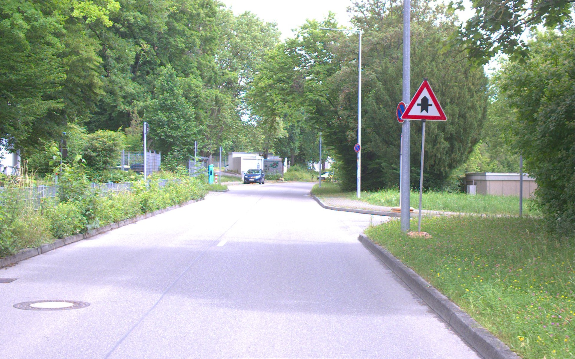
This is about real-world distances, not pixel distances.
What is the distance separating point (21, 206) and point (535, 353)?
32.9 ft

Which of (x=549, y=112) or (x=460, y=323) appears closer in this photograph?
(x=460, y=323)

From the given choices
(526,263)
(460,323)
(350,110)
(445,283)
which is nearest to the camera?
(460,323)

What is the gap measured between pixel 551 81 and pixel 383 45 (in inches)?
1526

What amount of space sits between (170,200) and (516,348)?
25.6 metres

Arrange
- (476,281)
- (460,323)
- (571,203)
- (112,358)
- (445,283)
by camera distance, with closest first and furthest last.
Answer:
(112,358) < (460,323) < (476,281) < (445,283) < (571,203)

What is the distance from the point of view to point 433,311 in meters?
10.9

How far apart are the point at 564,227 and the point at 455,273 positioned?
7509mm

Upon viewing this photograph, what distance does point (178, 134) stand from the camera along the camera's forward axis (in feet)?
241

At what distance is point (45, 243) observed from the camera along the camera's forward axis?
16.5 meters

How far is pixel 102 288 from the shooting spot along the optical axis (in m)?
12.3

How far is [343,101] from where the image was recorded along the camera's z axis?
60.3 meters

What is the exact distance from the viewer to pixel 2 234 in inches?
563

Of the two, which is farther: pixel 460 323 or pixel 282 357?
pixel 460 323

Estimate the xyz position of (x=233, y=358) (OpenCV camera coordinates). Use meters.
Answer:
(-0.41, 1.45, 8.18)

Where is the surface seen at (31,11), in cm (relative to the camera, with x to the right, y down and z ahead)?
(-836, -538, 3381)

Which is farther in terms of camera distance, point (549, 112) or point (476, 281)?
point (549, 112)

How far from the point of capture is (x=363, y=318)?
10306 millimetres

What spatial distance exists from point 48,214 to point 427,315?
346 inches

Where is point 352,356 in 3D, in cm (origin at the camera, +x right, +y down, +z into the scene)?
(54, 144, 821)

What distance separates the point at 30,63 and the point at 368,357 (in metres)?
35.2

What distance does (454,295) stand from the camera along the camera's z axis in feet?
36.2

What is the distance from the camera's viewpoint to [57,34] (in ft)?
133
